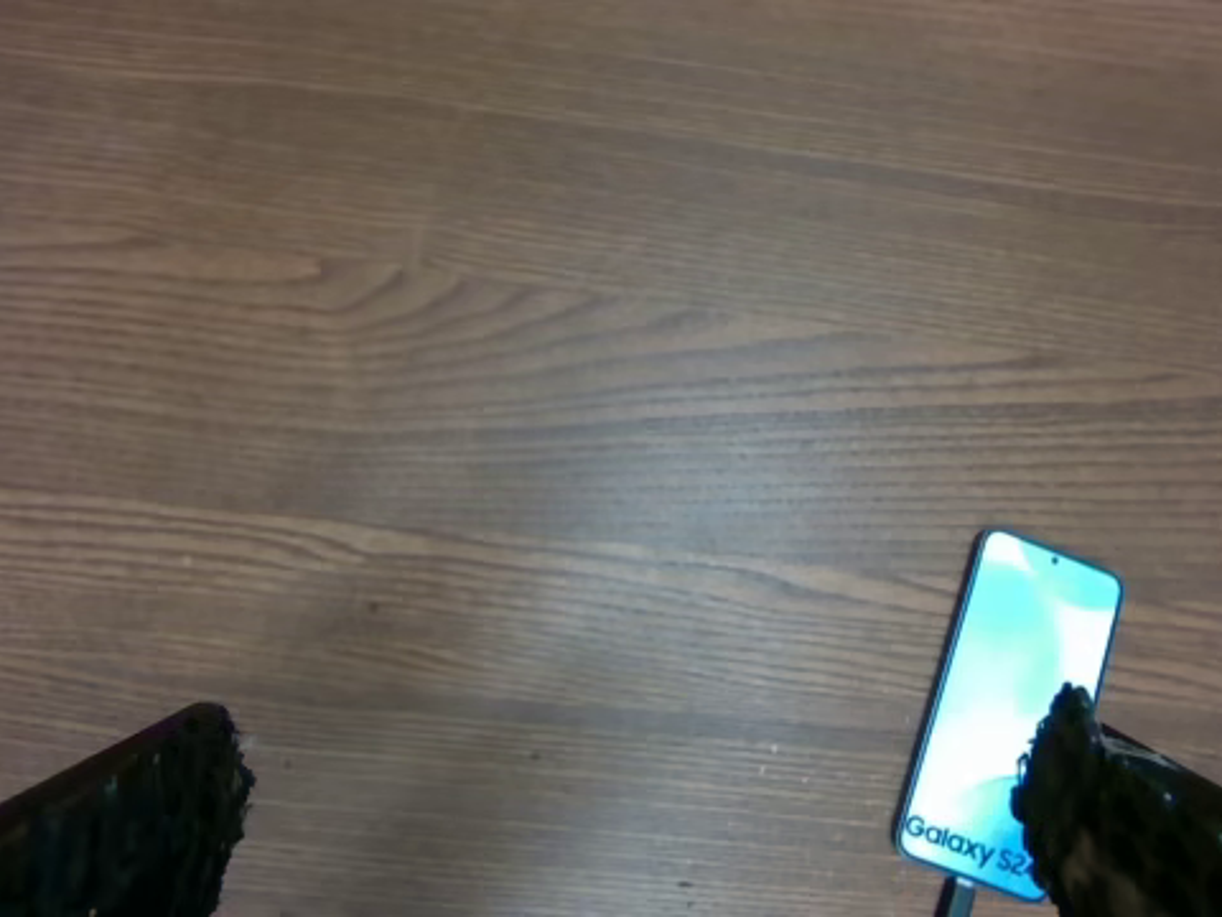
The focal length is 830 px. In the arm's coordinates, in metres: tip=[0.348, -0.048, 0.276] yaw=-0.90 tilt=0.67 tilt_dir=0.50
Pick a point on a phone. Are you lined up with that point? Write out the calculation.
Phone: pixel (1039, 610)
Where the gripper would land, going straight down: (556, 660)
Offset right in the picture ≈ 0.231 m
Offset up in the picture ≈ 0.026 m
Picture right, in the arm's axes = (cos(yaw), sin(yaw)) = (cos(-0.90), sin(-0.90)) = (0.622, -0.783)
Picture up, in the arm's axes = (-sin(yaw), cos(yaw)) = (0.783, 0.622)
Move = offset right * picture right + offset up * picture up = 0.231 * (0.622, -0.783) + 0.026 * (0.783, 0.622) = (0.164, -0.165) m
Target = tip + move = (0.348, -0.048) + (0.164, -0.165) = (0.512, -0.213) m
Distance to move = sqrt(0.164^2 + (-0.165)^2) = 0.233 m
Lined up (within 0.02 m)? 0.233 >= 0.02, so no
